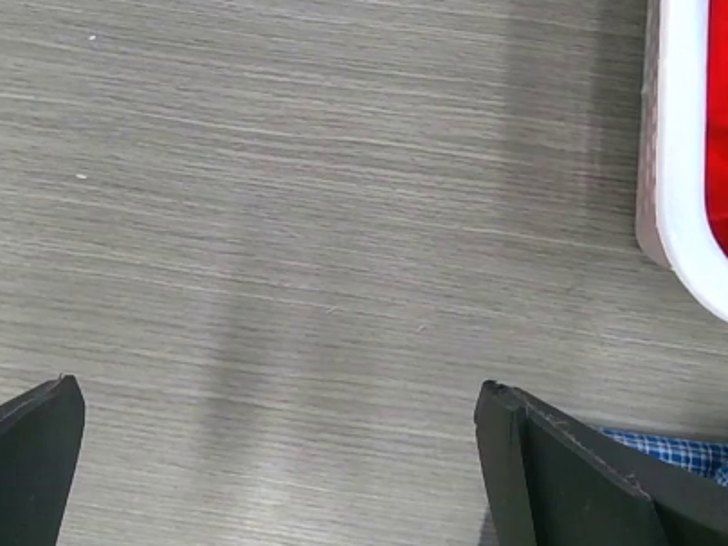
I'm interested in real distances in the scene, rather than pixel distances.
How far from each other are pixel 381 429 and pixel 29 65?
0.226 m

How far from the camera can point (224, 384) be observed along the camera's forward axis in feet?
0.974

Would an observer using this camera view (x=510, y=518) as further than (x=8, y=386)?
No

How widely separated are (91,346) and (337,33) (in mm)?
177

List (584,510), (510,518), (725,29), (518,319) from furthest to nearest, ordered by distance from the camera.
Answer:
1. (518,319)
2. (725,29)
3. (510,518)
4. (584,510)

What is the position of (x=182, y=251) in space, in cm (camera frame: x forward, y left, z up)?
(30.4, 7.9, 0.9)

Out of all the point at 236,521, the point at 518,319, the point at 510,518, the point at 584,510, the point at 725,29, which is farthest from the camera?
the point at 518,319

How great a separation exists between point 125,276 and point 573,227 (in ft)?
0.645

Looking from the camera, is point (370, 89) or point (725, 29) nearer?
point (725, 29)

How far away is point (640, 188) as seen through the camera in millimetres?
305

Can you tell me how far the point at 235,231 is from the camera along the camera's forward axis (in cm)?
30.7

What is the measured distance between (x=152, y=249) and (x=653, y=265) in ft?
0.714

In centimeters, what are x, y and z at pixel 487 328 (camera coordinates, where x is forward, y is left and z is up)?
(30.9, -5.2, -2.4)

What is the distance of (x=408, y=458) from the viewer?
298 mm

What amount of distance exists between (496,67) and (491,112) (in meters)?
0.021

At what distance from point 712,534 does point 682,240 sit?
0.493 feet

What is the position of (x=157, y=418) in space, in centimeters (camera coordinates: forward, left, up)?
(29.3, 8.8, -6.3)

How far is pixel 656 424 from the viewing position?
1.011 ft

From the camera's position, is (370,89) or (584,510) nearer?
(584,510)

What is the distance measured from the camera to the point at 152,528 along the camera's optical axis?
0.937 ft

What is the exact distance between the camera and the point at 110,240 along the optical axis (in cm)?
30.2

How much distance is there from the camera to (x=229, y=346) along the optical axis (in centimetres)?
29.9

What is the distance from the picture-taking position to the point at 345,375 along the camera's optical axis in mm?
301
